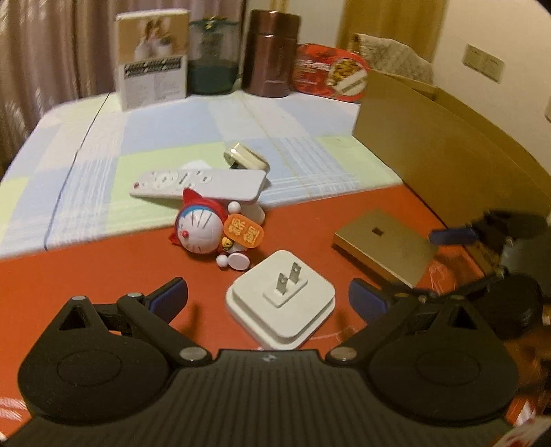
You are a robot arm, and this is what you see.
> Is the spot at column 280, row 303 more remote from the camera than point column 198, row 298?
no
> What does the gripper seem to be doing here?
Reaching for a small white object
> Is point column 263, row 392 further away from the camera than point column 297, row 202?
no
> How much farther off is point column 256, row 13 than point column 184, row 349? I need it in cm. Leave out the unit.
33.1
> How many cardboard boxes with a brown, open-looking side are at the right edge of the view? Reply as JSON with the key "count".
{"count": 1}
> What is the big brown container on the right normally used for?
Storing or shipping things
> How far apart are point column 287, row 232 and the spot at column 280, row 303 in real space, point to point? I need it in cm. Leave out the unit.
12.0
